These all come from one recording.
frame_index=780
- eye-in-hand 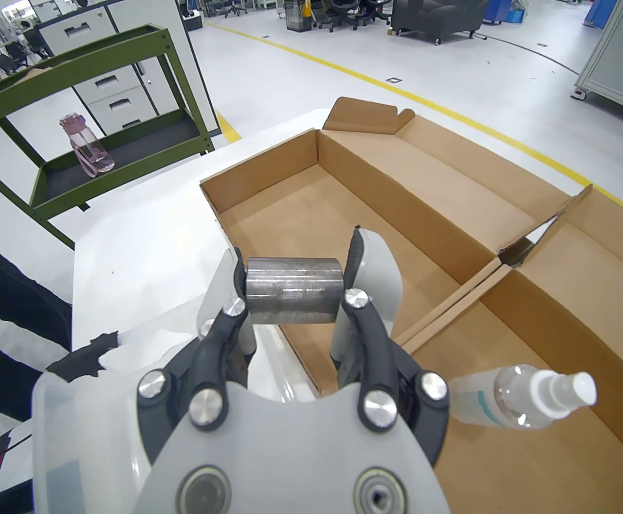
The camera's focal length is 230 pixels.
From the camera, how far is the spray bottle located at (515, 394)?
Close to 0.124 m.
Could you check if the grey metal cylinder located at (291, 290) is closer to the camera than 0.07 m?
no
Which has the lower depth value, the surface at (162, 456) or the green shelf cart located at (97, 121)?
The surface at (162, 456), it seems.
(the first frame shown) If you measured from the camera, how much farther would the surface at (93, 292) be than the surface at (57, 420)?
I'd say 0.097 m.
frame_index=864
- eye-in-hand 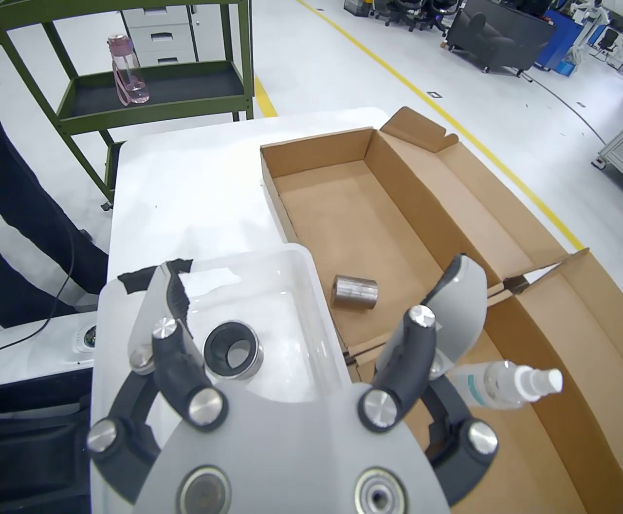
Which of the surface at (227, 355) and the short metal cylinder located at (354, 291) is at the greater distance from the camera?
Farther: the short metal cylinder located at (354, 291)
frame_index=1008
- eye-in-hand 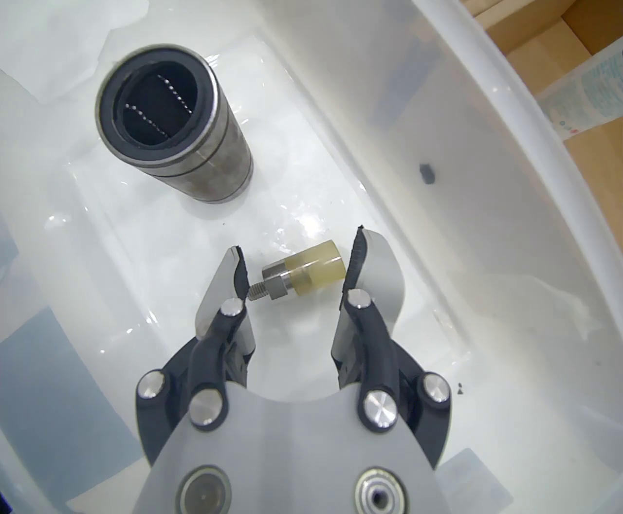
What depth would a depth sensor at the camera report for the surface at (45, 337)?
It's 0.156 m away.
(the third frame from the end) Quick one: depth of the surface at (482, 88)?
Estimated at 1.686 m.
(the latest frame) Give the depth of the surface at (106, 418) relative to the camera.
Around 0.155 m.
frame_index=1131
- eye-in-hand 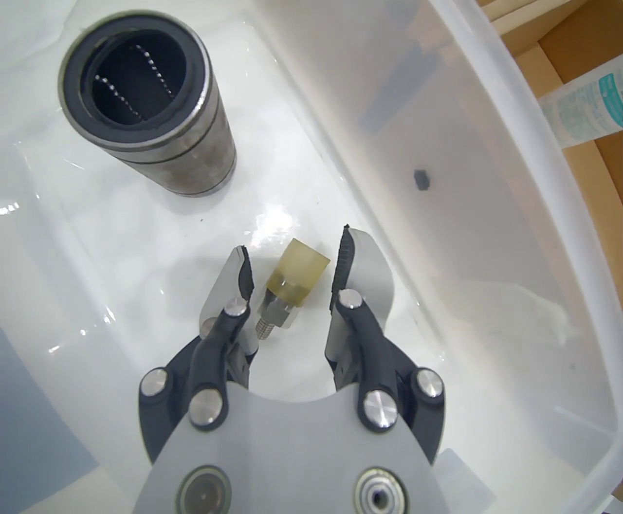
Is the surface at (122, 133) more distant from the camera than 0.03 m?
yes
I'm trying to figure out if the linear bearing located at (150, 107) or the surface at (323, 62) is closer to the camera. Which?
The linear bearing located at (150, 107) is nearer.
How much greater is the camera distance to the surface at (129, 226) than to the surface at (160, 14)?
0.065 m behind.
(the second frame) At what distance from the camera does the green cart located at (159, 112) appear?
Looks like 0.768 m.
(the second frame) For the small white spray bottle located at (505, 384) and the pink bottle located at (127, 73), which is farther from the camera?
The more distant is the pink bottle.
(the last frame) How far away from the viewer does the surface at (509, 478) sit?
The depth is 0.167 m.
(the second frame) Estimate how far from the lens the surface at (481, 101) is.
I'd say 1.930 m.
